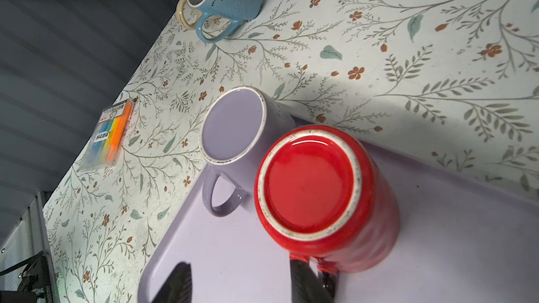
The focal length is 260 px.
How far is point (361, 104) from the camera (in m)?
0.26
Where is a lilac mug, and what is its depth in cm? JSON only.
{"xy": [246, 121], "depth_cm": 22.1}
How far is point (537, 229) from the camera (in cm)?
16.0
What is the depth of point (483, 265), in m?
0.17
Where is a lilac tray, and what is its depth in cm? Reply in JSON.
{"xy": [498, 283], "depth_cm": 16.0}
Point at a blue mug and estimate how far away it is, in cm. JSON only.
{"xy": [238, 9], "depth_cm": 40.3}
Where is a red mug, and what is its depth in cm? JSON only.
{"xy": [326, 201], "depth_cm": 15.6}
